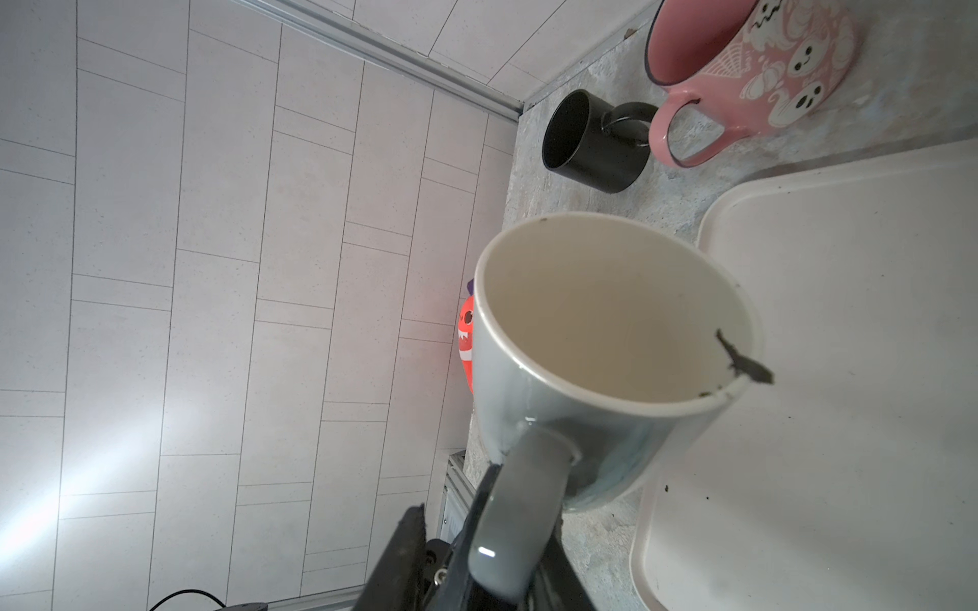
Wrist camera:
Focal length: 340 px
Camera-to-handle at pixel (x=516, y=508) range? Answer: 0.066 m.
How far to the left or right of where the gripper is pointing is the handle at pixel (x=516, y=508)? Answer: 0.008 m to the right.
Which direction, up or down in its own view, must the hand go to point right at the handle at pixel (x=516, y=508)? Answer: Up.
